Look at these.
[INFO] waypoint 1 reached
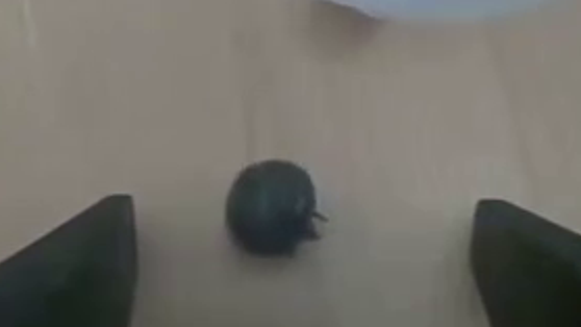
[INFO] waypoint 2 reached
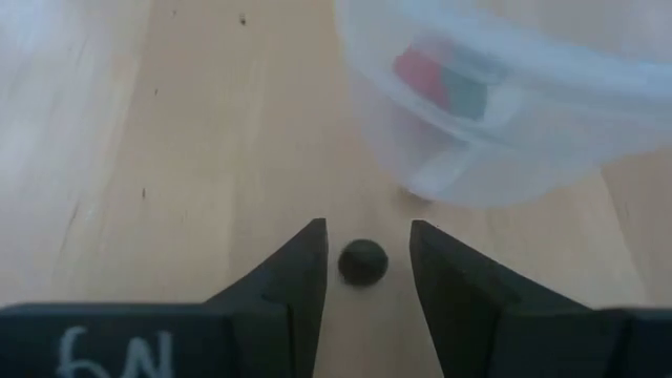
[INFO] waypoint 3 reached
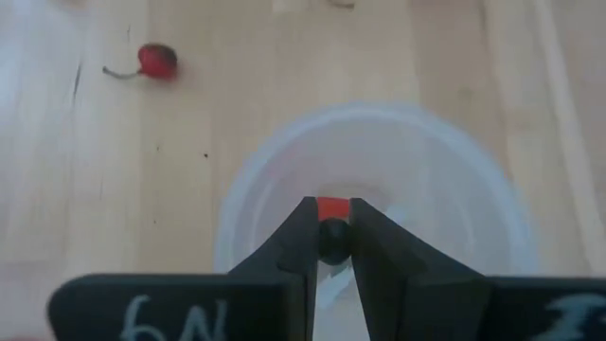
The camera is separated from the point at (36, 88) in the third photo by 0.221 meters.
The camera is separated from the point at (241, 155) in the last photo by 0.201 meters.
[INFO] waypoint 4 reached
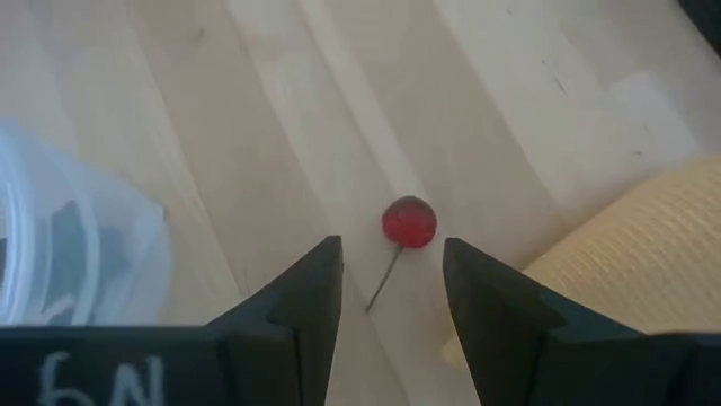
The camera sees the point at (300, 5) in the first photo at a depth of 0.125 meters.
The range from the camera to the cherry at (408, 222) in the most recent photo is 0.151 meters.
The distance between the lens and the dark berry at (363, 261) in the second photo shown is 0.118 meters.
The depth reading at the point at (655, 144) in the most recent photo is 0.165 meters.
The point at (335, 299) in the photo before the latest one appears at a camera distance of 0.181 meters.
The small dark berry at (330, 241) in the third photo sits 0.095 meters from the camera.
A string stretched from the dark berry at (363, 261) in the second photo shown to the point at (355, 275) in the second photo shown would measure 0.006 meters.
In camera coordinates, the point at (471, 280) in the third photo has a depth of 0.040 meters.
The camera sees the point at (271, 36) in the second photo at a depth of 0.160 meters.
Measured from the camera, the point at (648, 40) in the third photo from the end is 0.160 meters away.
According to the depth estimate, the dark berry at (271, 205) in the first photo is 0.110 meters from the camera.
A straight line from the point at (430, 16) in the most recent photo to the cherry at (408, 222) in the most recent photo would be 0.108 meters long.
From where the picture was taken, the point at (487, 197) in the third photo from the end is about 0.123 meters away.
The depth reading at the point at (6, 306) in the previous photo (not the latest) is 0.192 meters.
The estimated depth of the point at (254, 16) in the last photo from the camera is 0.188 meters.
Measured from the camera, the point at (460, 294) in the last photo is 0.093 meters away.
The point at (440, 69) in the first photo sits 0.122 meters from the camera.
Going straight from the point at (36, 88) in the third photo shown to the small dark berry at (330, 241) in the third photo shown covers 0.254 meters.
